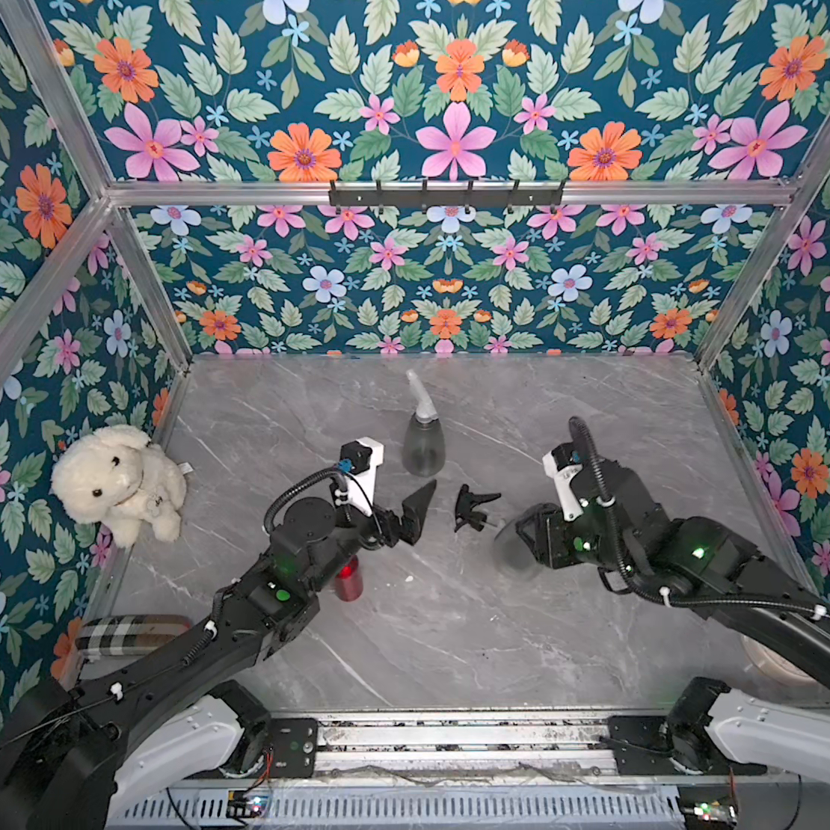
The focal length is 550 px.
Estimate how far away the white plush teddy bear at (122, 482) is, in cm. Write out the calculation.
Physical span ≈ 21.6 cm
Endpoints: (65, 446), (179, 519)
Span in pixels = √((179 - 65)² + (519 - 446)²) = 135 px
Distance from the camera = focal length × physical span / span in pixels = 550 × 21.6 / 135 = 88.0 cm
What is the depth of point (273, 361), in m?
1.239
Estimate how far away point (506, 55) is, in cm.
79.6
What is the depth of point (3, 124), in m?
0.745
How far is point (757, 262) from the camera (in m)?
1.047
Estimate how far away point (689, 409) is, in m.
1.141
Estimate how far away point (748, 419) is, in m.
1.137
